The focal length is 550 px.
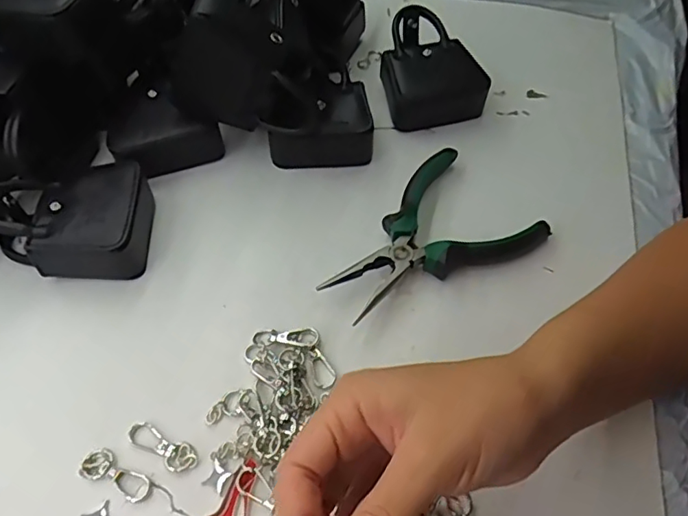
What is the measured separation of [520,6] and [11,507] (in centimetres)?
57.2

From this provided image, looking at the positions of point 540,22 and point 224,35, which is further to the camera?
point 540,22

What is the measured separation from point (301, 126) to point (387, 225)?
3.61 inches

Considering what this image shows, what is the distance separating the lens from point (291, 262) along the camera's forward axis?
0.373 m

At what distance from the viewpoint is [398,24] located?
0.452 metres

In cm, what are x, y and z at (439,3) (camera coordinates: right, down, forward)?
(9.8, -26.1, 56.6)

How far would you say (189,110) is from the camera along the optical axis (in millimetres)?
394

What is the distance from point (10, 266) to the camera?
0.362 meters

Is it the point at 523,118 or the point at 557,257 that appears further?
the point at 523,118

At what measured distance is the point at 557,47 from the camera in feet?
1.706

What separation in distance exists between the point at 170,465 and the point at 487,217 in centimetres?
27.3

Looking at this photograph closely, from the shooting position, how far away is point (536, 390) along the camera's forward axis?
213 millimetres

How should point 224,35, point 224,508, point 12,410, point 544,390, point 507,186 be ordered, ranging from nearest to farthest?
1. point 544,390
2. point 224,508
3. point 12,410
4. point 224,35
5. point 507,186

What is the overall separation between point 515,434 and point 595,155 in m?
0.311

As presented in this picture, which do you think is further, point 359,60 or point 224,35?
point 359,60

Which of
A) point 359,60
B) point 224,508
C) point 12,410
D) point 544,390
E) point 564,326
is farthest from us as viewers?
point 359,60

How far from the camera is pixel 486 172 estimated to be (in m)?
0.433

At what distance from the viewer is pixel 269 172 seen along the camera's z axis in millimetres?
418

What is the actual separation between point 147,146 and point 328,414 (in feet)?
0.854

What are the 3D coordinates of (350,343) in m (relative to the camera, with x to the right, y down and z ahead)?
(0.004, 0.051, 0.327)

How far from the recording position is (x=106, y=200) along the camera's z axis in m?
0.352

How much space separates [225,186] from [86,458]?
203 millimetres

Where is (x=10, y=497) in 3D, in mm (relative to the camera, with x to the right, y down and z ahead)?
(-172, 124, 286)
